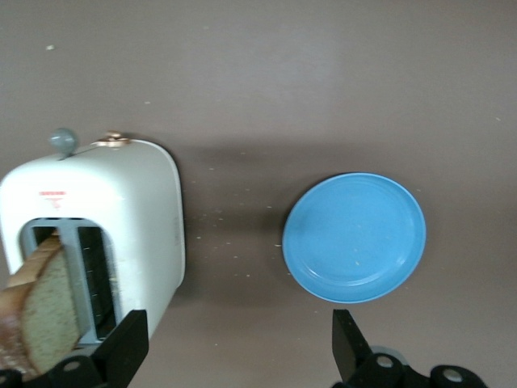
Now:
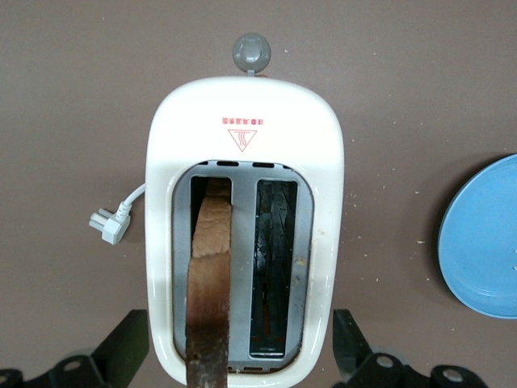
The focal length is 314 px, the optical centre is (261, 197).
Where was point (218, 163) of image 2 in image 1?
[46, 219]
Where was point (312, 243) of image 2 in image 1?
[116, 267]
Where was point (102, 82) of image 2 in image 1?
[10, 134]
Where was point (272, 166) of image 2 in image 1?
[81, 219]
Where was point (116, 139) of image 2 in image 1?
hidden
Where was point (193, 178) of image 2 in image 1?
[34, 227]
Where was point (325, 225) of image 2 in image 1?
[122, 255]
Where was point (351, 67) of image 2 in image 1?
[201, 112]
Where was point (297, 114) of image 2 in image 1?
[89, 186]
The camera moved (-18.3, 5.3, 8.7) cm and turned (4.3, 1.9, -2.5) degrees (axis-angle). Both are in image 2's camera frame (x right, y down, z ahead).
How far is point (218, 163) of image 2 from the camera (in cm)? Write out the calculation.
In image 1: (46, 219)
Lens distortion: small
Corrected for the turn = (46, 219) rotated by (-4.3, -1.9, 2.5) degrees = (27, 234)
Shift in x = 27 − 218 = -191 px
Pixels from centre = 27 − 261 = -234 px
Depth = (focal length × move right − pixels from centre × move ahead) / shift = (314 × (-18.3) − (-234) × 8.7) / (-191) = (-5746.2 − (-2035.8)) / (-191) = -3710.4 / (-191) = 19.4 cm
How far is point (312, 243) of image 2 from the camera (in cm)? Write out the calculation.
In image 1: (116, 267)
Lens distortion: small
Corrected for the turn = (116, 267) rotated by (-4.3, -1.9, 2.5) degrees = (97, 287)
Shift in x = 97 − 312 = -215 px
Pixels from centre = 97 − 261 = -164 px
Depth = (focal length × move right − pixels from centre × move ahead) / shift = (314 × (-18.3) − (-164) × 8.7) / (-215) = (-5746.2 − (-1426.8)) / (-215) = -4319.4 / (-215) = 20.1 cm
